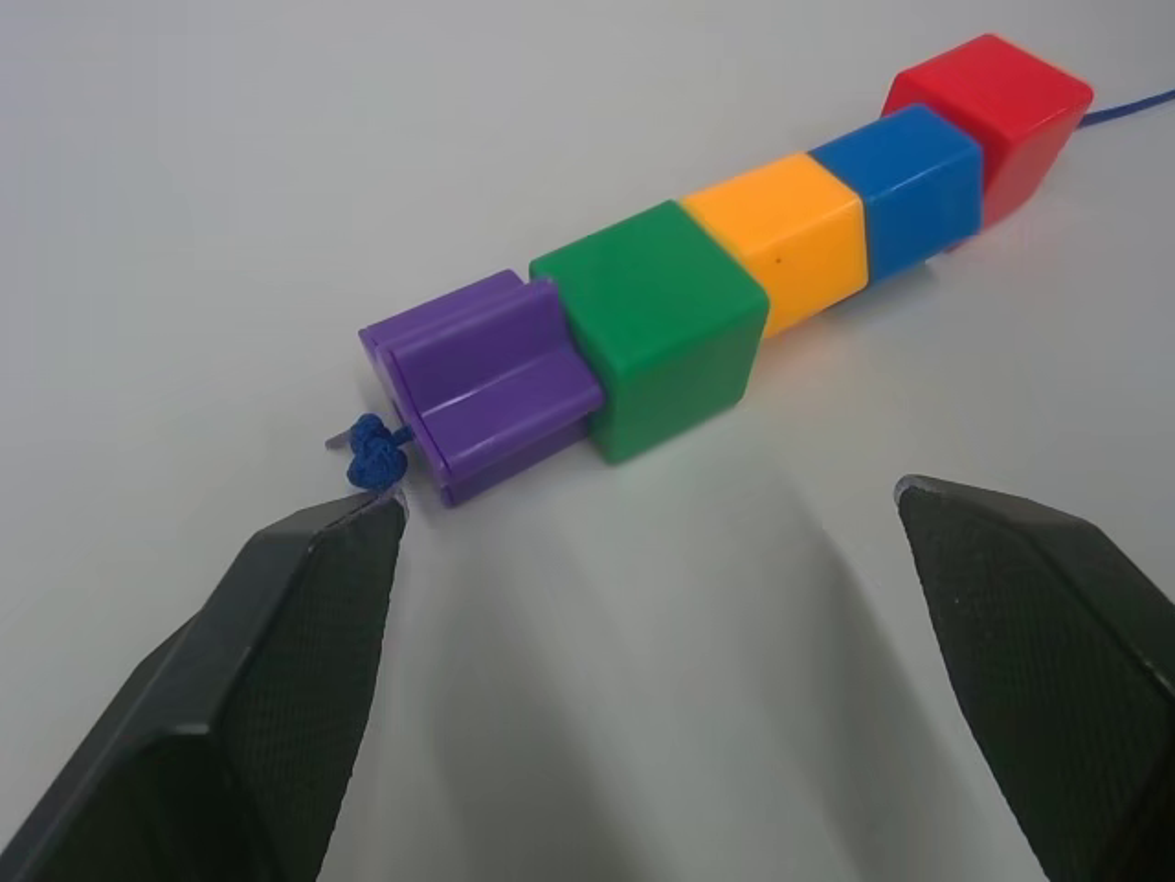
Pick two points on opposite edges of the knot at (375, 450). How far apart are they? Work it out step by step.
Real span ≈ 1.4 cm
Endpoints: (355, 424), (399, 481)
Span in pixels = √((399 − 355)² + (481 − 424)²) = 72 px
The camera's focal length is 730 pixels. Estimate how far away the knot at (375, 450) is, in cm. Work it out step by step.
Distance from the camera = focal length × real span ÷ span in pixels = 730 × 1.4 ÷ 72 = 14.2 cm
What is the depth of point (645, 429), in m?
0.138
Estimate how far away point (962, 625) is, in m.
0.086
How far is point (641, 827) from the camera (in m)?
0.109
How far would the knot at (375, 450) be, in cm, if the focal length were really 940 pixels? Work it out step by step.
Distance from the camera = focal length × real span ÷ span in pixels = 940 × 1.4 ÷ 72 = 18.3 cm
